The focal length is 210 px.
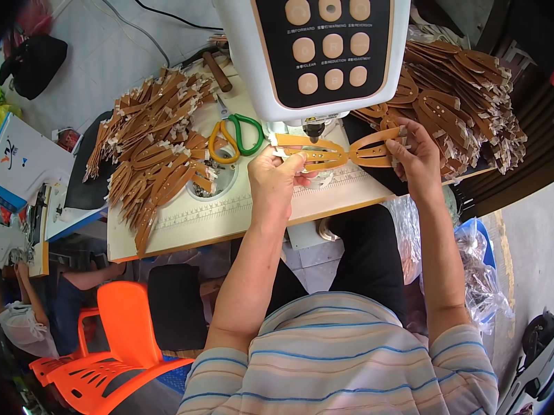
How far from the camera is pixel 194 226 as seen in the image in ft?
1.143

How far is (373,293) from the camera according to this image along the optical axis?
42.3 centimetres

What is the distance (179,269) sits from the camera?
0.593 metres

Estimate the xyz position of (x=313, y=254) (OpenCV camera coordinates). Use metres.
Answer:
(0.180, 0.230, 1.022)

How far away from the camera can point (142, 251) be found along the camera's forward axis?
35.4cm

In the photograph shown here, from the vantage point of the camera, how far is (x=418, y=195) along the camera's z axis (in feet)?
0.806

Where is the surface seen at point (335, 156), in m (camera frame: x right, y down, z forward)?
(0.082, -0.072, 0.286)

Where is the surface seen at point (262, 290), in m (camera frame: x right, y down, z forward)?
(-0.021, 0.116, 0.283)

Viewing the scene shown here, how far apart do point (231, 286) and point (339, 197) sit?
205mm

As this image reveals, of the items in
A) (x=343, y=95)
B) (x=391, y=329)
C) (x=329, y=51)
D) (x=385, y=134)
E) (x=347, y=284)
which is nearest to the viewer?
(x=329, y=51)

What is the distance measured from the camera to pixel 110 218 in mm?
391

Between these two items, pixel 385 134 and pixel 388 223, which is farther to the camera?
pixel 388 223

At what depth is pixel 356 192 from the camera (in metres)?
0.317

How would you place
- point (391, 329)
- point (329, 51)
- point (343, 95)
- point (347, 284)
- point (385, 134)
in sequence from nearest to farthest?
point (329, 51)
point (343, 95)
point (391, 329)
point (385, 134)
point (347, 284)

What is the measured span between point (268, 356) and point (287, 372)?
1.25 inches

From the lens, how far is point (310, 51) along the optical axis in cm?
8.4

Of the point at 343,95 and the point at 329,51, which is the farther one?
the point at 343,95

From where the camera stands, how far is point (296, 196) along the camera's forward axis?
0.327 m

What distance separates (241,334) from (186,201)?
0.798 feet

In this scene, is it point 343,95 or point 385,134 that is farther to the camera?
point 385,134

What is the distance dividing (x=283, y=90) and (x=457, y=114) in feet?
0.949

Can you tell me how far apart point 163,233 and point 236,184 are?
167 millimetres

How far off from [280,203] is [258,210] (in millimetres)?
27
